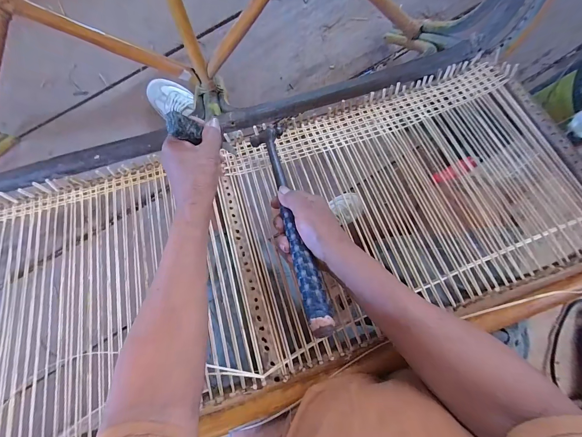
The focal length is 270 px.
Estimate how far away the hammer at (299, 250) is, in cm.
36.1
